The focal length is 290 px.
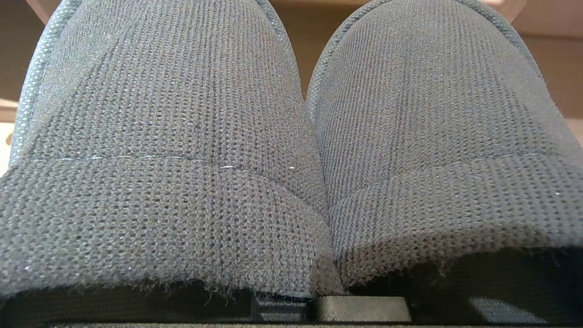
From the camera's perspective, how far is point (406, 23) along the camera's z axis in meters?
0.099

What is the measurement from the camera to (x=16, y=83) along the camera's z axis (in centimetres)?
77.8
